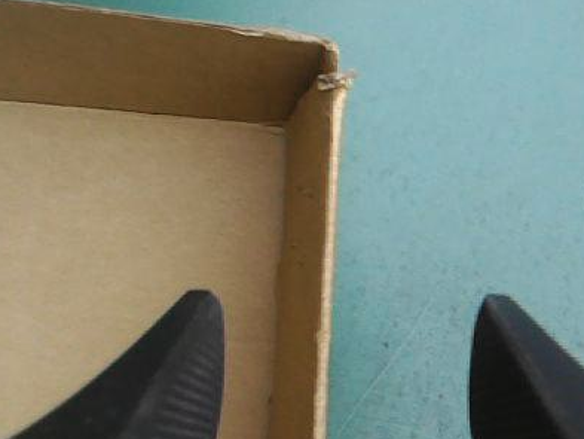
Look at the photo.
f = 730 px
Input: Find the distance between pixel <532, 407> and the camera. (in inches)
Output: 3.6 in
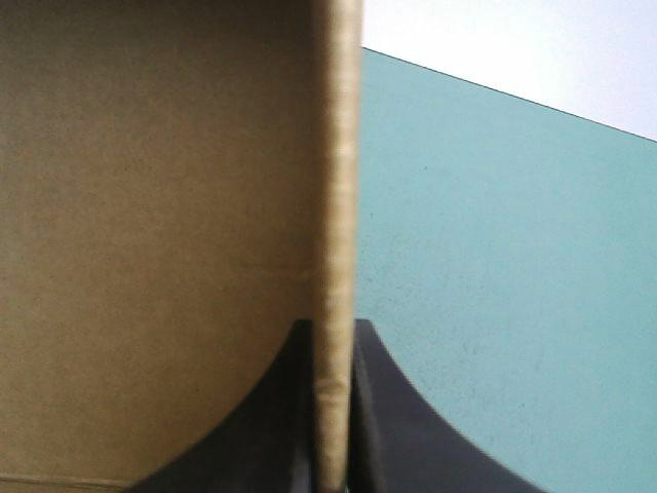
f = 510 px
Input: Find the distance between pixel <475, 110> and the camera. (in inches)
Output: 23.6 in
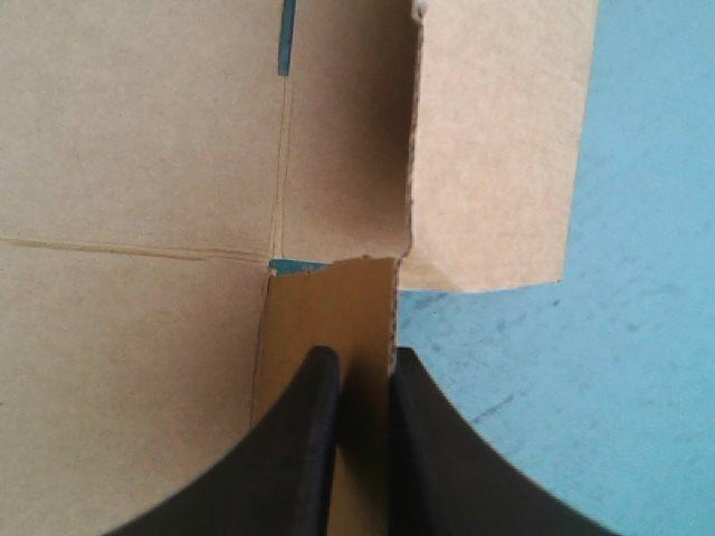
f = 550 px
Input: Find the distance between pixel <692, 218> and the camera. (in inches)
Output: 8.3 in
